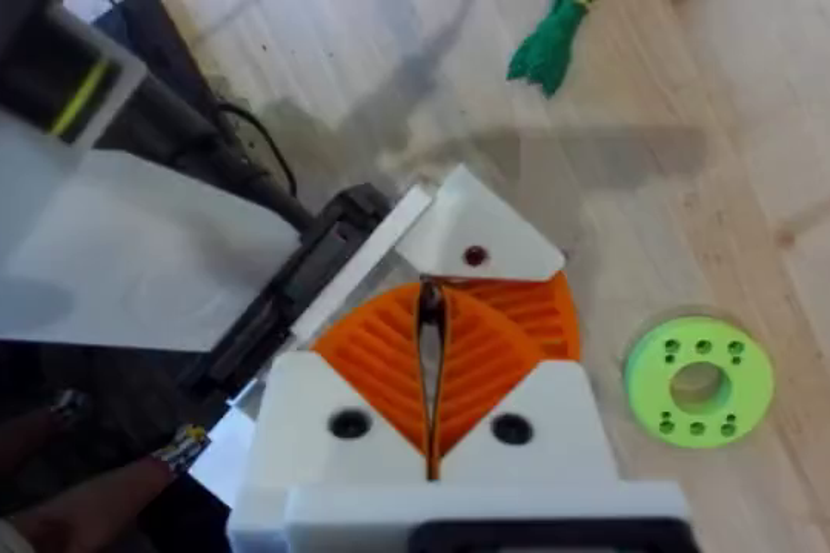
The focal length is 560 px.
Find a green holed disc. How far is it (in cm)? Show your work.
Location: (700, 369)
Edges: (626, 382), (772, 382)
Size in pixels = 772 - 626 = 146 px
Actual size ≈ 9.0 cm
Depth = focal length · actual size / size in pixels = 560 · 9.0 / 146 = 34.5 cm
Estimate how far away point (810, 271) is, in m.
0.360
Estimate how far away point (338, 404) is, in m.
0.122
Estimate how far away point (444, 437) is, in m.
0.120
